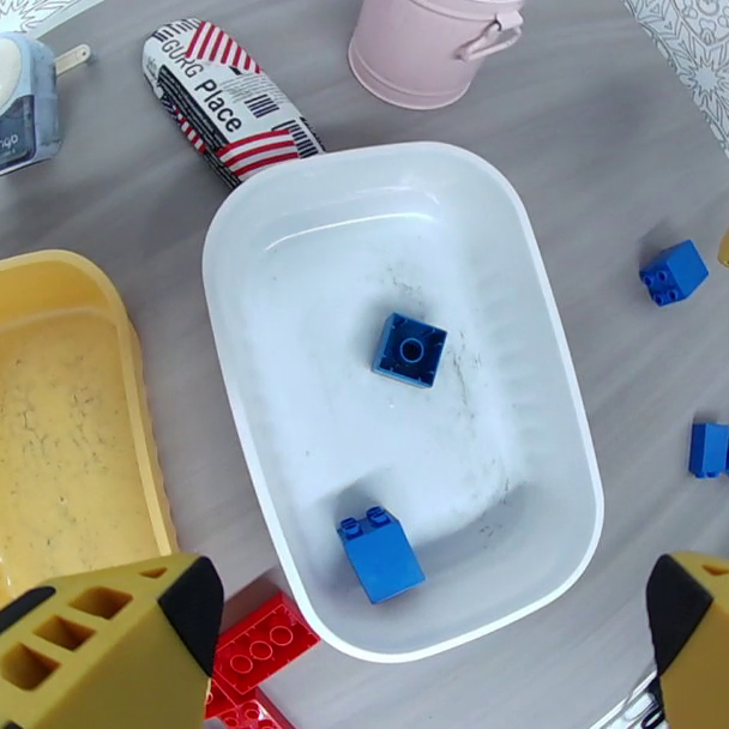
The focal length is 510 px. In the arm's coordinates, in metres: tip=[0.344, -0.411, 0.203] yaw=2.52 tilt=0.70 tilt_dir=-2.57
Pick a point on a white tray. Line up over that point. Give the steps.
White tray: pixel (327, 243)
Going straight down, the gripper lands at: (319, 494)
Gap right in the picture ≈ 0.000 m
Gap up in the picture ≈ 0.140 m
Picture right, in the arm's axes = (cos(yaw), sin(yaw)) = (cos(2.52), sin(2.52)) = (-0.813, 0.582)
Picture up, in the arm's axes = (-sin(yaw), cos(yaw)) = (-0.582, -0.813)
Move = gap right × picture right + gap up × picture up = 0.000 × (-0.813, 0.582) + 0.140 × (-0.582, -0.813) = (-0.081, -0.114) m
Target = tip + move = (0.344, -0.411) + (-0.081, -0.114) = (0.263, -0.525) m
Distance to move = √((-0.081)² + (-0.114)²) = 0.140 m
Lined up already (within 0.02 m)? 0.140 ≥ 0.02, so no
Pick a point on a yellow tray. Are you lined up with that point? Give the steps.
Yellow tray: pixel (44, 482)
Going straight down, the gripper lands at: (319, 494)
Gap right in the picture ≈ -0.168 m
Gap up in the picture ≈ -0.005 m (measured parallel to the ground, though from here the point appears above the landing spot)
Picture right, in the arm's axes = (cos(yaw), sin(yaw)) = (cos(2.52), sin(2.52)) = (-0.813, 0.582)
Picture up, in the arm's axes = (-sin(yaw), cos(yaw)) = (-0.582, -0.813)
Move = gap right × picture right + gap up × picture up = -0.168 × (-0.813, 0.582) + (-0.005) × (-0.582, -0.813) = (0.139, -0.094) m
Target = tip + move = (0.344, -0.411) + (0.139, -0.094) = (0.483, -0.505) m
Distance to move = √(0.139² + (-0.094)²) = 0.168 m
Lined up (within 0.02 m)? 0.168 ≥ 0.02, so no
